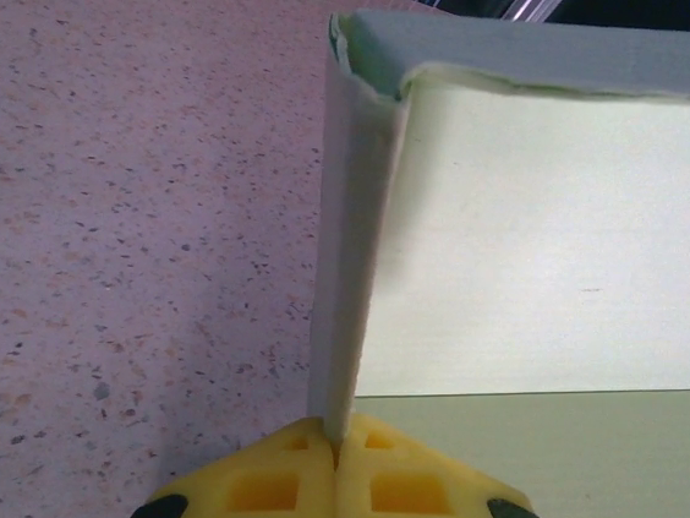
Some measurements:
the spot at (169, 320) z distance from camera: 15.4 cm
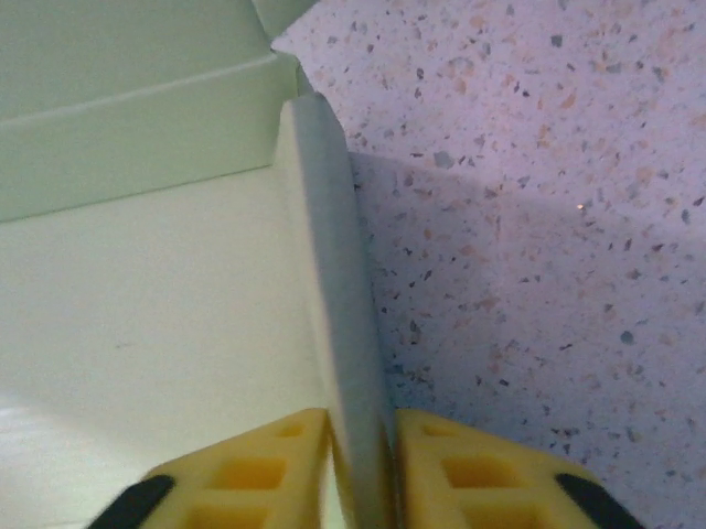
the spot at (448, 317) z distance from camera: 11.0 cm
